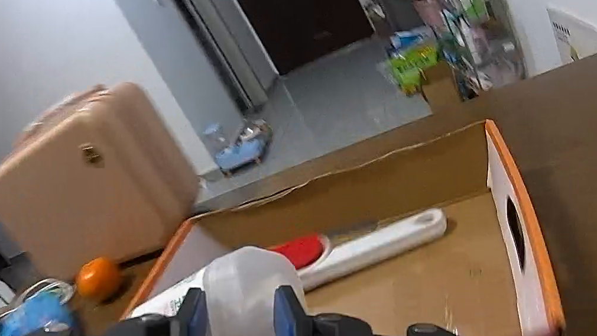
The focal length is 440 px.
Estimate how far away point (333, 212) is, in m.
0.423
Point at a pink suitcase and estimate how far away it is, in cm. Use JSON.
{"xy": [98, 177], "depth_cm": 57.3}
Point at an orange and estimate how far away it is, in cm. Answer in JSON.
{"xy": [98, 279], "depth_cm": 57.6}
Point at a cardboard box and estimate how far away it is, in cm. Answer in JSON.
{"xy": [482, 281], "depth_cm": 28.3}
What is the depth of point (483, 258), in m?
0.301
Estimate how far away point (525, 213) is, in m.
0.220
